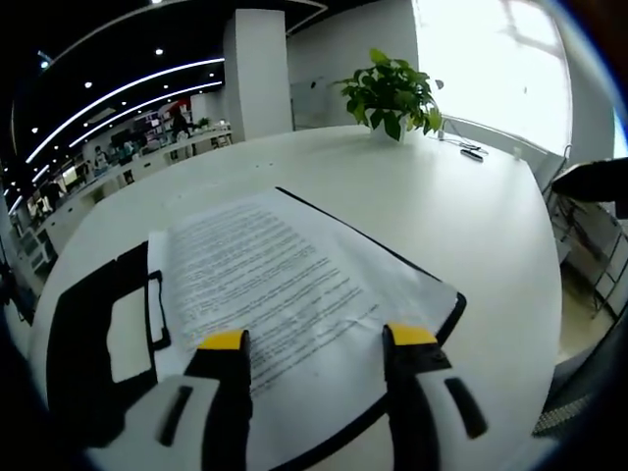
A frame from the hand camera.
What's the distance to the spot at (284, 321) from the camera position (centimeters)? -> Maybe 12.6 cm.
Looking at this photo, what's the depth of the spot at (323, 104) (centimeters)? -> The depth is 270.7 cm.
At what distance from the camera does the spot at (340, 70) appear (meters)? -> It's about 2.229 m away.
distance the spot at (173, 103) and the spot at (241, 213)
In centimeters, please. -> Roughly 702.1 cm.
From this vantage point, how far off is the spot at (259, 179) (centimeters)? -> Looks like 39.2 cm.
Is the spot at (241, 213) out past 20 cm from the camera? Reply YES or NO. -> YES.
